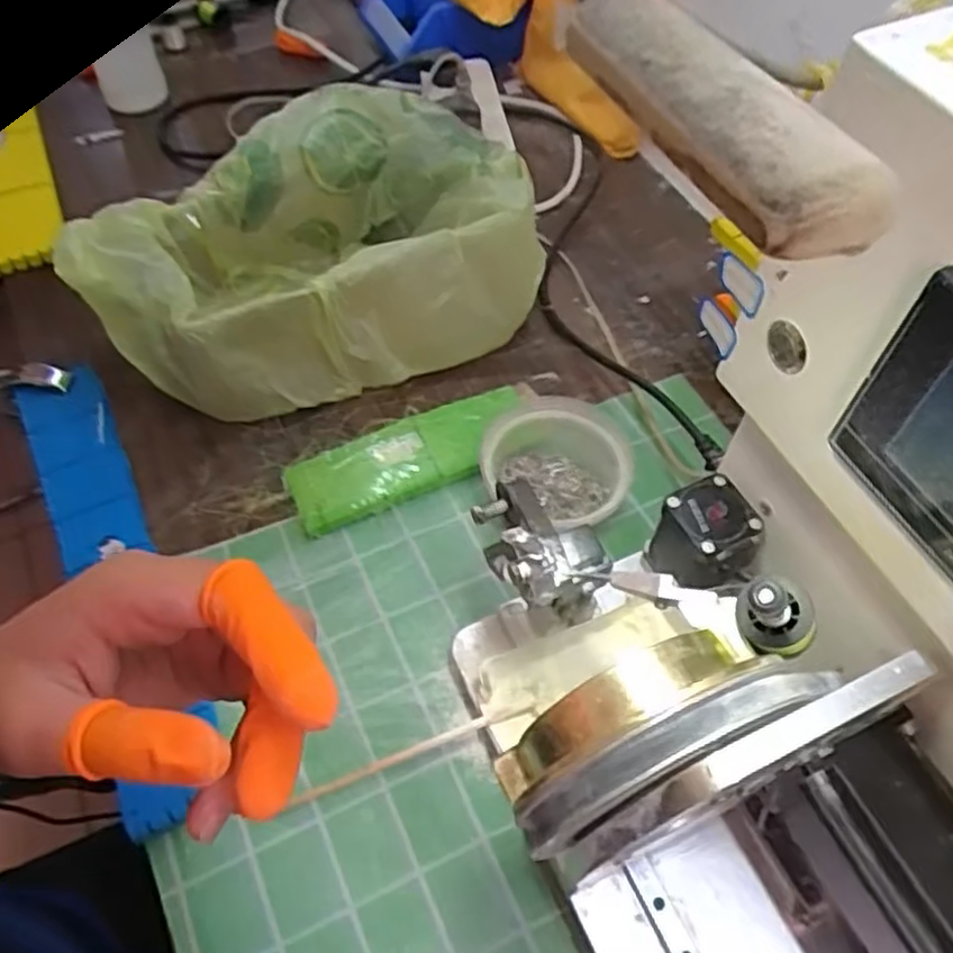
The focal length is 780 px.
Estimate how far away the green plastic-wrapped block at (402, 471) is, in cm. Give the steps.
Opposite edges: (286, 491), (521, 394)
Physical size ~ 18.2 cm
Size in pixels = sqrt((521 - 286)**2 + (491 - 394)**2) = 254 px
Distance = focal length * physical size / size in pixels = 780 * 18.2 / 254 = 55.9 cm
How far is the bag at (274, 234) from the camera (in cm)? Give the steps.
Opposite edges: (128, 364), (517, 154)
Physical size ~ 34.1 cm
Size in pixels = sqrt((517 - 128)**2 + (364 - 154)**2) = 442 px
Distance = focal length * physical size / size in pixels = 780 * 34.1 / 442 = 60.2 cm
